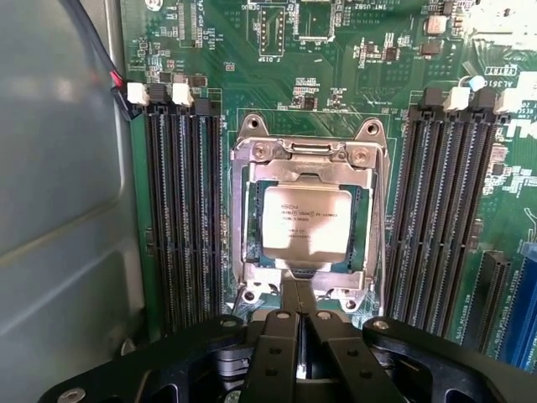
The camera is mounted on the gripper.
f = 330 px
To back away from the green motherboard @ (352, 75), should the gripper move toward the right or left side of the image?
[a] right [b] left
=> b
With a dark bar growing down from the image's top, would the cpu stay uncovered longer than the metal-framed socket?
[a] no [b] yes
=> b
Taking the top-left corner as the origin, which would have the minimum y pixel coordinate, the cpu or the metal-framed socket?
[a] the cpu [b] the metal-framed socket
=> b
